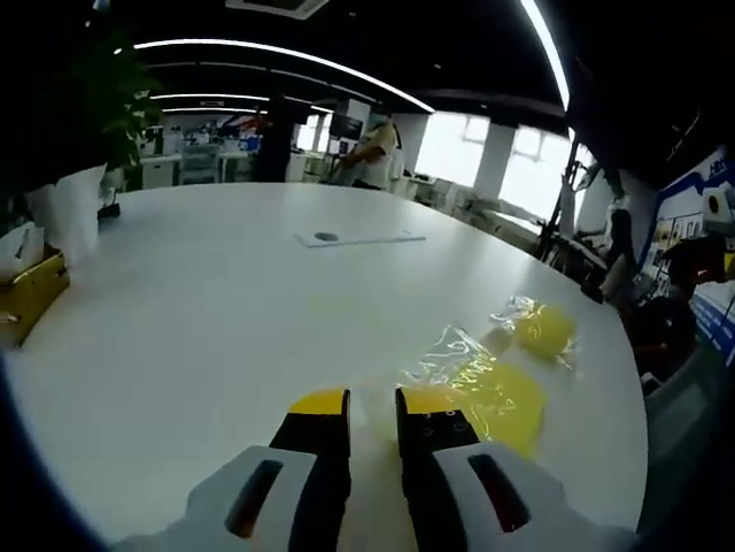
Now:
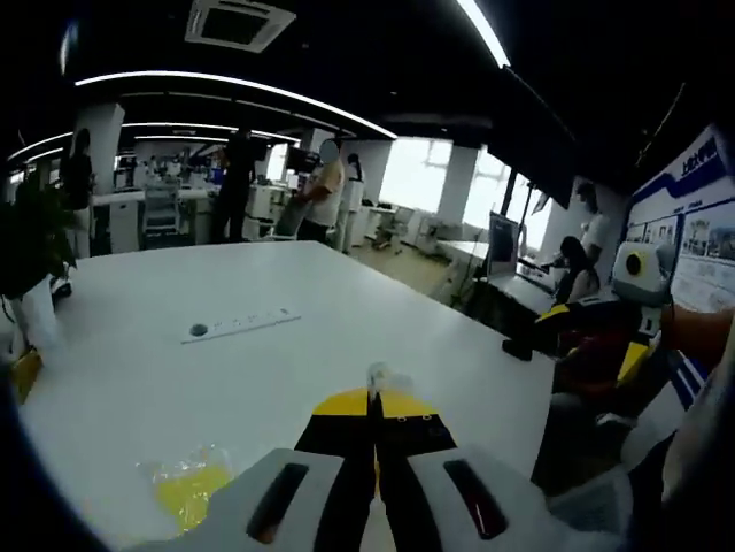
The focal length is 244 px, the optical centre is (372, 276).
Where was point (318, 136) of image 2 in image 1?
[354, 107]
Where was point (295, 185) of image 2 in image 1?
[337, 150]
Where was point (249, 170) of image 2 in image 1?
[290, 132]
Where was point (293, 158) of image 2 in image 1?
[335, 124]
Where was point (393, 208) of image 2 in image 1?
[430, 180]
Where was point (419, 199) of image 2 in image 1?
[456, 173]
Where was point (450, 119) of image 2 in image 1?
[491, 96]
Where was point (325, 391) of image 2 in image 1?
[490, 294]
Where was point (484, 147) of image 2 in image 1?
[521, 127]
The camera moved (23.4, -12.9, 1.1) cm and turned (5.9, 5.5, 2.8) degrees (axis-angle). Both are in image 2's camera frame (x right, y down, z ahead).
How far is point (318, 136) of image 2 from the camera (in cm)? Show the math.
Same point in image 1: (354, 107)
Lens distortion: too large to triangulate
Estimated depth ≈ 573.4 cm
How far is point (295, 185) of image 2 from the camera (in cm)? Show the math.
Same point in image 1: (337, 150)
Lens distortion: too large to triangulate
Estimated depth ≈ 353.0 cm
